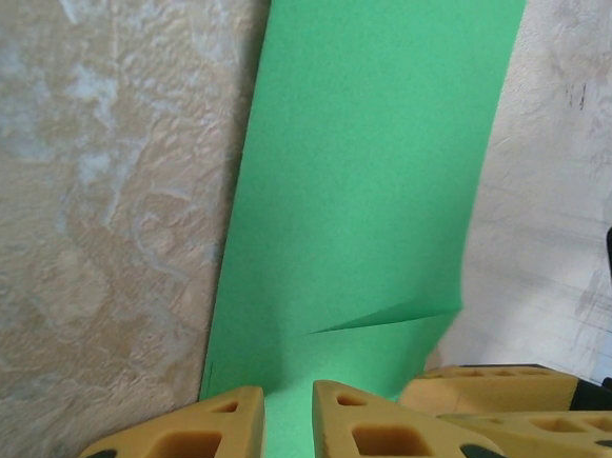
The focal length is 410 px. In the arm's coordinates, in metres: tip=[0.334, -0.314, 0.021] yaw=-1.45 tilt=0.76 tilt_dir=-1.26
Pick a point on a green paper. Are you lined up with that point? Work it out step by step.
Green paper: pixel (376, 95)
Going straight down, the gripper lands at: (272, 391)
Offset right in the picture ~ 0.029 m
Offset up in the picture ~ 0.066 m
Picture right, in the arm's axes = (cos(yaw), sin(yaw)) = (cos(-1.45), sin(-1.45)) = (0.121, -0.993)
Picture up, in the arm's axes = (-sin(yaw), cos(yaw)) = (0.993, 0.121)
Move = offset right * picture right + offset up * picture up = 0.029 * (0.121, -0.993) + 0.066 * (0.993, 0.121) = (0.069, -0.021) m
New position = tip + move = (0.334, -0.314) + (0.069, -0.021) = (0.403, -0.335) m
Length of the move = sqrt(0.069**2 + (-0.021)**2) = 0.072 m
Lined up (within 0.02 m)? 0.072 >= 0.02, so no
